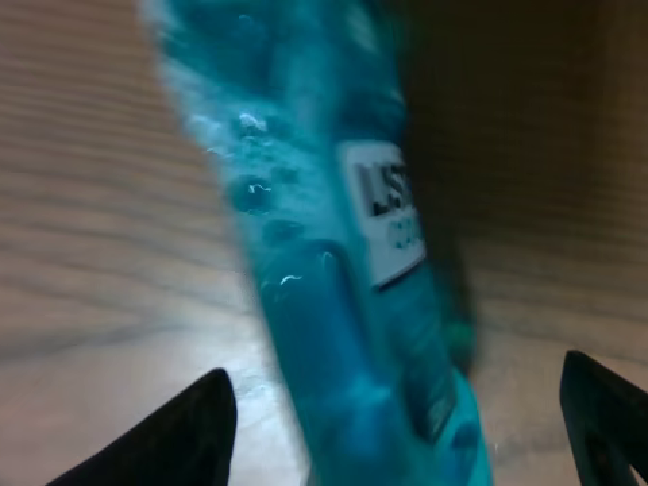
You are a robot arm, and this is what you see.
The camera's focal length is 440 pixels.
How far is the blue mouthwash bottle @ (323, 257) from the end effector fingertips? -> 4.2 centimeters.
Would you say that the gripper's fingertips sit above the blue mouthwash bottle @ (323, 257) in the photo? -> No.
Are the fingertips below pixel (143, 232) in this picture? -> Yes.
